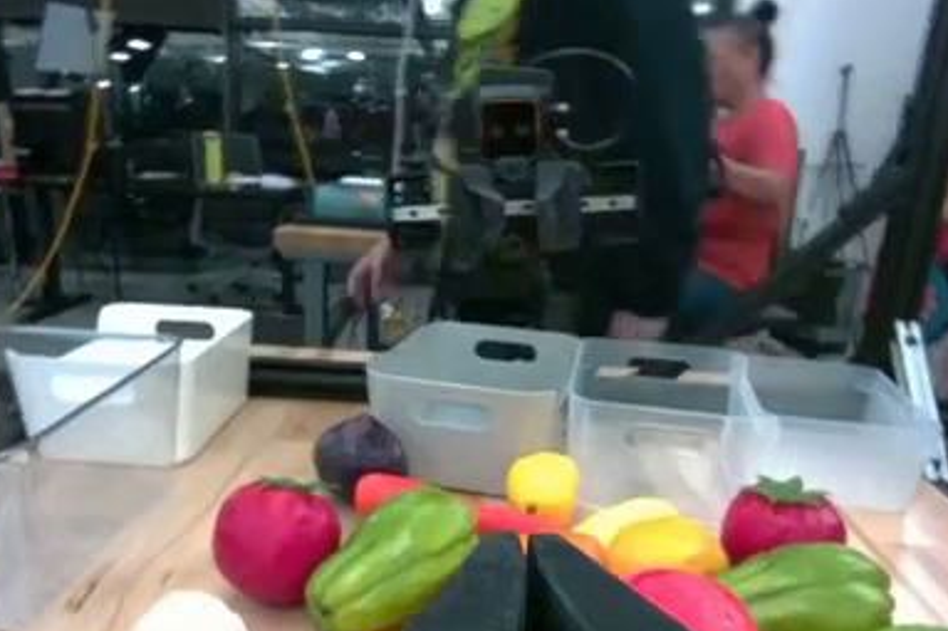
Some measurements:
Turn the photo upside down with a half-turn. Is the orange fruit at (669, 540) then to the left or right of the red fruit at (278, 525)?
left
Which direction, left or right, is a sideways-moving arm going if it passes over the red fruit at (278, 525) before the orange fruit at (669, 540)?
right
